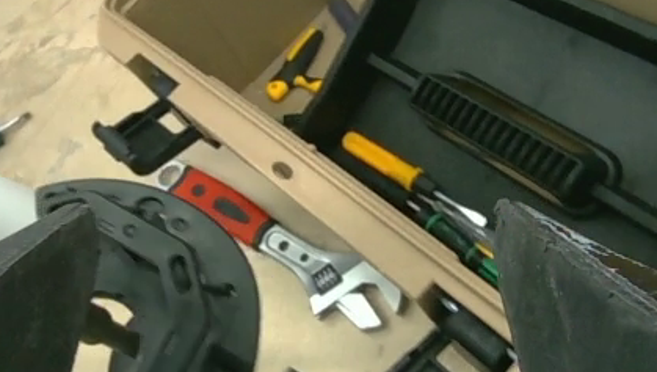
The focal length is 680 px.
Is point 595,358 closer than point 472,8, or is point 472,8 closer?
point 595,358

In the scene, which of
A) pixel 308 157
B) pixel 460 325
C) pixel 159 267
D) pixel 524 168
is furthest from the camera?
pixel 524 168

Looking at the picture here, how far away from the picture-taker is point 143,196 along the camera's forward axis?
20.9 centimetres

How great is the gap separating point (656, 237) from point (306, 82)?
1.001ft

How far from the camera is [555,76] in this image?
46.4cm

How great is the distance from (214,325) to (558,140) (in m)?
0.29

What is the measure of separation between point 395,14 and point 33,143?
1.337 feet

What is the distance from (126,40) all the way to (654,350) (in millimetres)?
427

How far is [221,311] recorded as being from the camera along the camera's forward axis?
20.1 cm

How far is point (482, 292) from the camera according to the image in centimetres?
30.6

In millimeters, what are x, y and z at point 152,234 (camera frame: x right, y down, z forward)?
(-50, 14, 192)

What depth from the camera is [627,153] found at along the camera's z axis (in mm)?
437

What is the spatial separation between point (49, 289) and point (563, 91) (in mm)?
409

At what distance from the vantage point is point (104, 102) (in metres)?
0.69

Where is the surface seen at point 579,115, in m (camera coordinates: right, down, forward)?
(0.165, -0.047, 0.455)

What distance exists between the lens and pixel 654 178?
42.7cm

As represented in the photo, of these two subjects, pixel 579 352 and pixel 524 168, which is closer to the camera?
pixel 579 352

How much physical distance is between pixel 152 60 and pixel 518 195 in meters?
0.27

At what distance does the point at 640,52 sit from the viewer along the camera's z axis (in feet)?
1.39

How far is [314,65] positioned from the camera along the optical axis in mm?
612

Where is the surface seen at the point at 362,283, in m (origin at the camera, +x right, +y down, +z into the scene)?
(0.024, 0.069, 0.501)

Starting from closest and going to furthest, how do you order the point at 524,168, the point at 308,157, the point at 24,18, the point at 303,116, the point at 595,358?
the point at 595,358, the point at 308,157, the point at 524,168, the point at 303,116, the point at 24,18

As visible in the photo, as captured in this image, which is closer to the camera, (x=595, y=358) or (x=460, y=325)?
(x=595, y=358)
